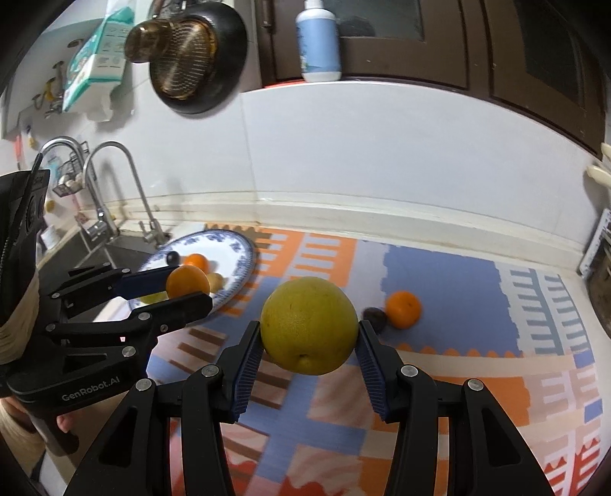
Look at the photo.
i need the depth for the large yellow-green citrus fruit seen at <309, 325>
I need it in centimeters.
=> roughly 9.3 cm
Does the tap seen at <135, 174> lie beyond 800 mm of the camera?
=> nope
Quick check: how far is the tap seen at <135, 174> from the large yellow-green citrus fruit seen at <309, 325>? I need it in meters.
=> roughly 0.463 m
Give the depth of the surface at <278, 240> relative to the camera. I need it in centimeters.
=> roughly 38.2 cm
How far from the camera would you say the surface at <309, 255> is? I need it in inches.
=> roughly 13.8 in
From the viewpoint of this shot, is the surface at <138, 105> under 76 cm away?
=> yep
